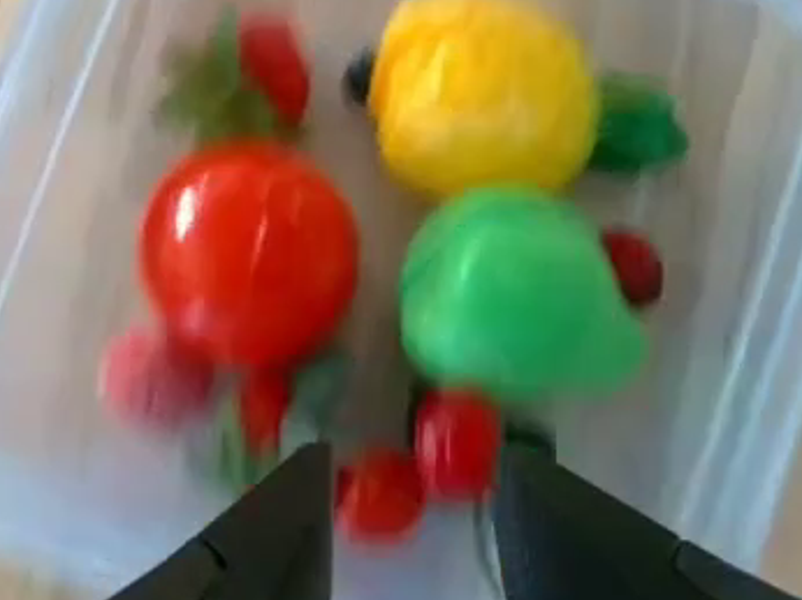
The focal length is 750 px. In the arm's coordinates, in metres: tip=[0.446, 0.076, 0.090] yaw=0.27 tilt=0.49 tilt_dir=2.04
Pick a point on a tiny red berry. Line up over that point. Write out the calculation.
Tiny red berry: pixel (381, 492)
Going straight down, the gripper lands at: (434, 471)
Error right in the picture ~ -0.014 m
Error up in the picture ~ -0.005 m
Picture right, in the arm's axes = (cos(yaw), sin(yaw)) = (cos(0.27), sin(0.27)) = (0.964, 0.267)
Picture up, in the arm's axes = (-sin(yaw), cos(yaw)) = (-0.267, 0.964)
Move = error right * picture right + error up * picture up = -0.014 * (0.964, 0.267) + (-0.005) * (-0.267, 0.964) = (-0.012, -0.009) m
Goal = tip + move = (0.446, 0.076) + (-0.012, -0.009) = (0.434, 0.067) m
Distance to move = sqrt((-0.012)**2 + (-0.009)**2) = 0.015 m
Lined up to begin with (within 0.02 m)? 0.015 < 0.02, so yes
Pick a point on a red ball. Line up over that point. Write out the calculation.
Red ball: pixel (246, 230)
Going straight down, the gripper lands at: (434, 471)
Error right in the picture ~ -0.041 m
Error up in the picture ~ 0.054 m
Picture right, in the arm's axes = (cos(yaw), sin(yaw)) = (cos(0.27), sin(0.27)) = (0.964, 0.267)
Picture up, in the arm's axes = (-sin(yaw), cos(yaw)) = (-0.267, 0.964)
Move = error right * picture right + error up * picture up = -0.041 * (0.964, 0.267) + 0.054 * (-0.267, 0.964) = (-0.054, 0.041) m
Goal = tip + move = (0.446, 0.076) + (-0.054, 0.041) = (0.392, 0.117) m
Distance to move = sqrt((-0.054)**2 + 0.041**2) = 0.068 m
Lined up to begin with (within 0.02 m)? 0.068 >= 0.02, so no
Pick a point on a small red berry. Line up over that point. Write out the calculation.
Small red berry: pixel (633, 253)
Going straight down, the gripper lands at: (434, 471)
Error right in the picture ~ 0.051 m
Error up in the picture ~ 0.054 m
Picture right, in the arm's axes = (cos(yaw), sin(yaw)) = (cos(0.27), sin(0.27)) = (0.964, 0.267)
Picture up, in the arm's axes = (-sin(yaw), cos(yaw)) = (-0.267, 0.964)
Move = error right * picture right + error up * picture up = 0.051 * (0.964, 0.267) + 0.054 * (-0.267, 0.964) = (0.035, 0.066) m
Goal = tip + move = (0.446, 0.076) + (0.035, 0.066) = (0.481, 0.142) m
Distance to move = sqrt(0.035**2 + 0.066**2) = 0.075 m
Lined up to begin with (within 0.02 m)? 0.075 >= 0.02, so no
